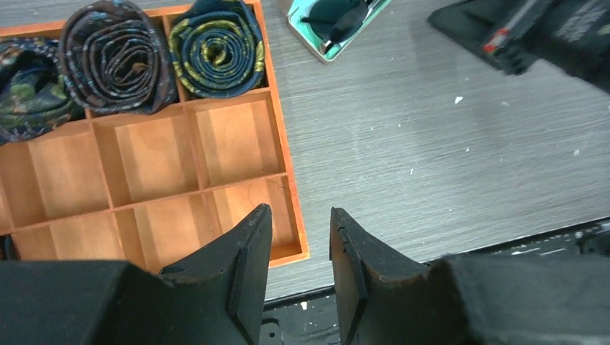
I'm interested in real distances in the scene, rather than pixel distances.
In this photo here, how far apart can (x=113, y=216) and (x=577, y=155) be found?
55.5 cm

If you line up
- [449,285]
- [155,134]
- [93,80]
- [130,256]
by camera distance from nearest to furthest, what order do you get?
[449,285] < [93,80] < [130,256] < [155,134]

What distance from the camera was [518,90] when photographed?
15.30 inches

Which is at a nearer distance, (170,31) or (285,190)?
(170,31)

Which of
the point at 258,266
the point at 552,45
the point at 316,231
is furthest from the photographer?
the point at 316,231

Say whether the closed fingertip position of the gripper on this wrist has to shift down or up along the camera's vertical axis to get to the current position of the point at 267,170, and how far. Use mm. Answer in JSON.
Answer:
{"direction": "up", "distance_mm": 22}

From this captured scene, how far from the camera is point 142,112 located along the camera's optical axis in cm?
26.6

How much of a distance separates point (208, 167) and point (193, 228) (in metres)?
0.070

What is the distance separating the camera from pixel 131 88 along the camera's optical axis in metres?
0.288

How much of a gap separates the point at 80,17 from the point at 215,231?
8.77 inches

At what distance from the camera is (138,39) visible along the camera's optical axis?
28.5cm

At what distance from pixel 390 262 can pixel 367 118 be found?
304 millimetres

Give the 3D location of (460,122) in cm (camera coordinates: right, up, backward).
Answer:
(19.1, 6.4, -38.0)

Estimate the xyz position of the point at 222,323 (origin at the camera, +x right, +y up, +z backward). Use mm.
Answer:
(-17, -30, -63)

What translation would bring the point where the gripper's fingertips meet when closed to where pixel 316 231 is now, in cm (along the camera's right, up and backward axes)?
(1.7, -4.8, -21.4)

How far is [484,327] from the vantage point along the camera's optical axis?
0.030 metres

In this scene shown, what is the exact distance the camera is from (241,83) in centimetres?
29.0

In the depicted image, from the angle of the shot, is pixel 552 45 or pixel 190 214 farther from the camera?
pixel 190 214

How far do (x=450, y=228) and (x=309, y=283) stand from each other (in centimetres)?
18.9

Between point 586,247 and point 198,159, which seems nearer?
point 198,159

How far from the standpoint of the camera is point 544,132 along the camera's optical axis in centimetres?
39.8

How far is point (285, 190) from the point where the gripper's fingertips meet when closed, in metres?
0.195

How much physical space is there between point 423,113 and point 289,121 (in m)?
0.162

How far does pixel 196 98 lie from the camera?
29.8cm

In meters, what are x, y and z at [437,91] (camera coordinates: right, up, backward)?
(0.160, 0.100, -0.373)

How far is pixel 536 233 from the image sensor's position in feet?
1.331

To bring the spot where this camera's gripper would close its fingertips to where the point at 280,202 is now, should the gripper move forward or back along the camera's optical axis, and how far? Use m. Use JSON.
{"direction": "forward", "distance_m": 0.201}
